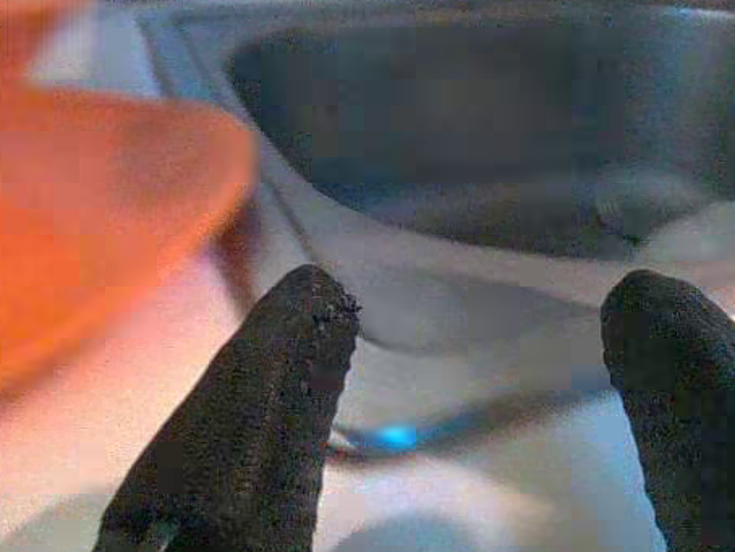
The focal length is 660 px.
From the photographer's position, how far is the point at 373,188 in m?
0.530

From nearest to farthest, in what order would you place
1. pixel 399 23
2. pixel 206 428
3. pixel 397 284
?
pixel 206 428 < pixel 397 284 < pixel 399 23

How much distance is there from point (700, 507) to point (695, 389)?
1.3cm

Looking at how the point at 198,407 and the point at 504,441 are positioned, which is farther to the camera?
the point at 504,441

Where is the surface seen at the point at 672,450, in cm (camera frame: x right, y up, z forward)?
(3.8, -2.2, 7.9)

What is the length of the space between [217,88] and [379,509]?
0.269m

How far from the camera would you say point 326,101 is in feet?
1.566

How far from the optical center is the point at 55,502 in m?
0.132

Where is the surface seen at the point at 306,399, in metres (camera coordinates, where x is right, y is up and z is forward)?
(-0.007, -0.015, 0.081)

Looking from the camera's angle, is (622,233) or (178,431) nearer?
(178,431)

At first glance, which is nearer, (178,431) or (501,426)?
(178,431)

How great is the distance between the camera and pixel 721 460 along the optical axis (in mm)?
68

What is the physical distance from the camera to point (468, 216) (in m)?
0.564

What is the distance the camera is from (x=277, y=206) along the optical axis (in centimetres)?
22.5

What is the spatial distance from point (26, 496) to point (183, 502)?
0.089 meters

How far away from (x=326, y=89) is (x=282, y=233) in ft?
0.950

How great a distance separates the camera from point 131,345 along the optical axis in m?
0.166

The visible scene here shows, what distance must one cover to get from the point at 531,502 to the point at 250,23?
397 mm

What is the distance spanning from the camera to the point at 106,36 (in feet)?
1.354

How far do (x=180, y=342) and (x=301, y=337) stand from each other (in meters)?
0.094

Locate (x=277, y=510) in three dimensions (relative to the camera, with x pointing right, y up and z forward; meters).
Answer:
(-0.009, -0.024, 0.069)

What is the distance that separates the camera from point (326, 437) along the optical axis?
0.295 ft

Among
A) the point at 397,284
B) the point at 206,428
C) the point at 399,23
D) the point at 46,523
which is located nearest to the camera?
the point at 206,428
